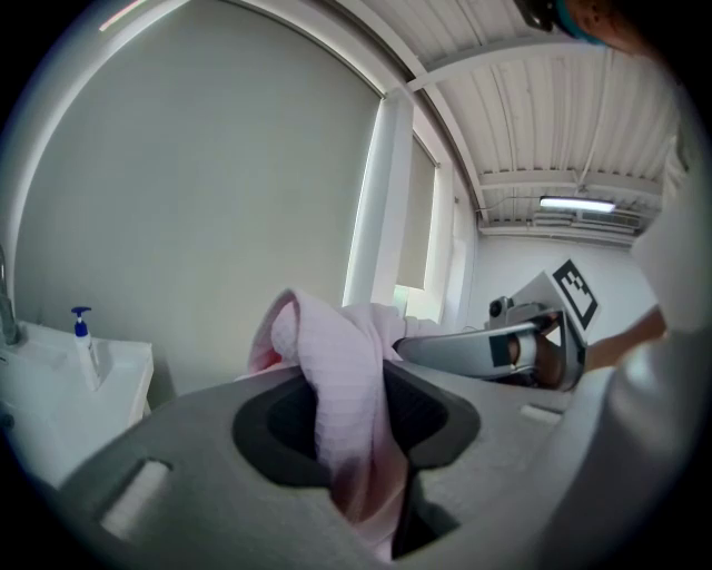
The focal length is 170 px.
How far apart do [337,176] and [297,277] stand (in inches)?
21.77

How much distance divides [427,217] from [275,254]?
4.857 ft

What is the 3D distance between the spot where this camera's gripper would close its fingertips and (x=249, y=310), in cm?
61.9

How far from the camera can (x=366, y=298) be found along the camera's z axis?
823 millimetres

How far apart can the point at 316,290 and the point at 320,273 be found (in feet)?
0.269

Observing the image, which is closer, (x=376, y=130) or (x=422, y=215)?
(x=376, y=130)

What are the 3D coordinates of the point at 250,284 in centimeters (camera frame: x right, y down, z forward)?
(-38.9, 1.5, 56.9)

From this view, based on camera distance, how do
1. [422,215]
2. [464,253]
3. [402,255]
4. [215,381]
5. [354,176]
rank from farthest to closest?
[464,253], [422,215], [402,255], [354,176], [215,381]

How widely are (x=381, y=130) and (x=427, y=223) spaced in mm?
956

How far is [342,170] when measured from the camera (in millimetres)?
797

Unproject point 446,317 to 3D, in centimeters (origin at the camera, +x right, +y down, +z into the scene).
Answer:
(128.6, 52.5, 216.6)

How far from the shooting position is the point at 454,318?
209.1cm

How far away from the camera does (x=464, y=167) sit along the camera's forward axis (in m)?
1.803

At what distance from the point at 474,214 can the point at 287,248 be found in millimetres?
3227

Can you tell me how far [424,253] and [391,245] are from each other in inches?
32.64

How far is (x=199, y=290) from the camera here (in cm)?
44.3

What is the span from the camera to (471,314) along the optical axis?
3048 mm

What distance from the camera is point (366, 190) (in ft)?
2.975

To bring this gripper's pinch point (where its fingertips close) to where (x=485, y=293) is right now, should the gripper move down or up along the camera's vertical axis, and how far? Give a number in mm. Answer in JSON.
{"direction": "down", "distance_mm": 208}

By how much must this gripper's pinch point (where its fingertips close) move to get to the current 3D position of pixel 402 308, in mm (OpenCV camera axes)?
(492, 249, 1628)

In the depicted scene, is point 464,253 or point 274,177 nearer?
point 274,177

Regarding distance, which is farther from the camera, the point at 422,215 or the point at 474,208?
the point at 474,208

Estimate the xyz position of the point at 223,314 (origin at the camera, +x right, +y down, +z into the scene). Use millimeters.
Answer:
(-471, 121, 503)

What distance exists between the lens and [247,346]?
0.569 m

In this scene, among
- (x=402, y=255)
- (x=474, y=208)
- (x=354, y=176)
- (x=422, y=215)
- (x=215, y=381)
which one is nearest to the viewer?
(x=215, y=381)

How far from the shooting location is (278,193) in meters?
0.597

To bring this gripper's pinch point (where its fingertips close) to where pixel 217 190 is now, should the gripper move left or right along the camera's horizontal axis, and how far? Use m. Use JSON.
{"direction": "left", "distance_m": 0.480}
